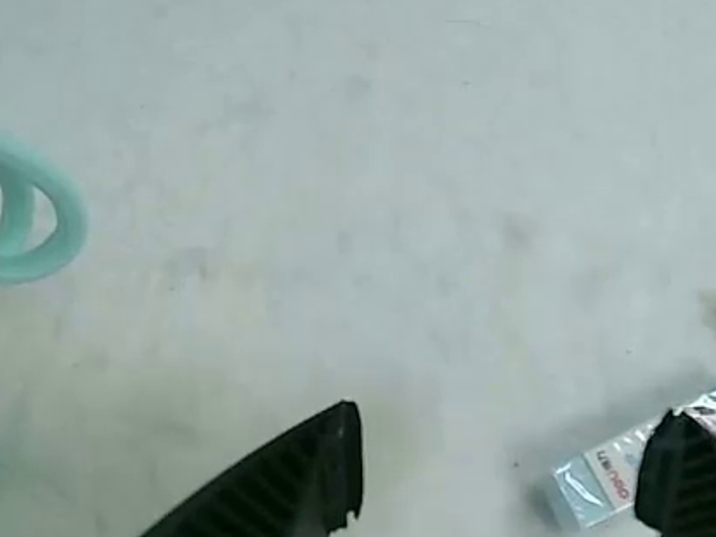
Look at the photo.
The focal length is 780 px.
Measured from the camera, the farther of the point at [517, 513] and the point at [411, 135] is the point at [411, 135].
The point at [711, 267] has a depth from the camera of 22.1 centimeters.
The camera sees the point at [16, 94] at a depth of 24.4 centimeters.
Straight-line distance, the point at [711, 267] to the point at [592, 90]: 6.6 centimeters.
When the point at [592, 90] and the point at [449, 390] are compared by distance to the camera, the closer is the point at [449, 390].
